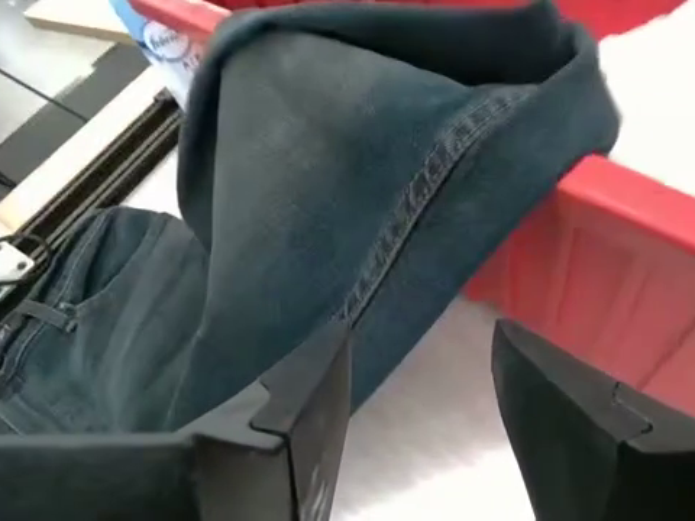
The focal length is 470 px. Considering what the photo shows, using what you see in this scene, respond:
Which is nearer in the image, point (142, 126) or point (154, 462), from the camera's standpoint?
point (154, 462)

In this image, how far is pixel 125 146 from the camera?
1.942 feet

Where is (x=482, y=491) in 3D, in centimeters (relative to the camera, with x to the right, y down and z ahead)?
(8.8, 14.9, 29.6)

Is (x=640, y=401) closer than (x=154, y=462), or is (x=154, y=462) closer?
(x=154, y=462)

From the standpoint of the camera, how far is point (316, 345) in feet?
0.294

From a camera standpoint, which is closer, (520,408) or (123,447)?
(123,447)

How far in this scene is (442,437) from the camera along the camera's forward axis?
12.68 inches

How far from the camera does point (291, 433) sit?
0.201 ft

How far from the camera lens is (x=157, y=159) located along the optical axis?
1.913 feet

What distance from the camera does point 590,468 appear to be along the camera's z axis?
6.4 centimetres

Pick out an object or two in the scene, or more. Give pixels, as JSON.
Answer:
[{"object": "draped leg", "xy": [390, 217]}]

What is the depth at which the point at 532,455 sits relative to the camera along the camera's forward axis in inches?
3.28

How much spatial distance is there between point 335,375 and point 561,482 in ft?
0.135

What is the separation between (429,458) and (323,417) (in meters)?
0.271

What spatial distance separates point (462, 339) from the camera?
0.356 metres

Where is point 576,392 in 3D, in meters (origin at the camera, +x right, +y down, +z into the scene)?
(0.035, 0.020, 0.068)

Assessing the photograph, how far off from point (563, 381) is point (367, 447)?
28.7 centimetres

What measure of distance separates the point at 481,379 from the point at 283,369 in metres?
0.288
